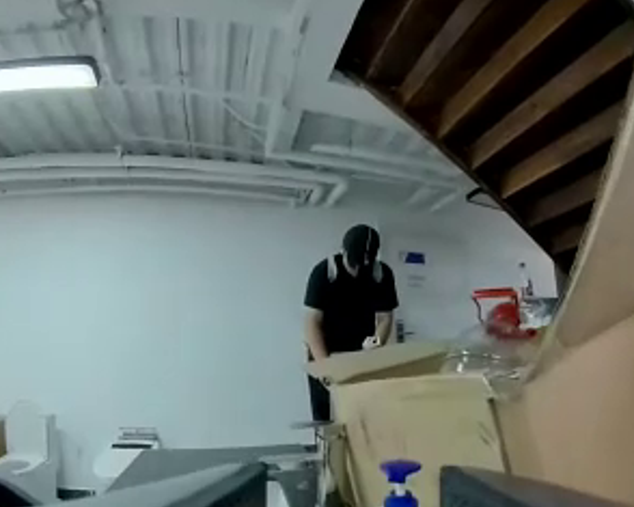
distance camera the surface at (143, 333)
7.5 feet
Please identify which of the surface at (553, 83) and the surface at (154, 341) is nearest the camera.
the surface at (553, 83)
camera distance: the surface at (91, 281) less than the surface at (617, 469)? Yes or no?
no
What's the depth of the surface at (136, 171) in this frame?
7.6 feet
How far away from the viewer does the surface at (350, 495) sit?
1.6 feet
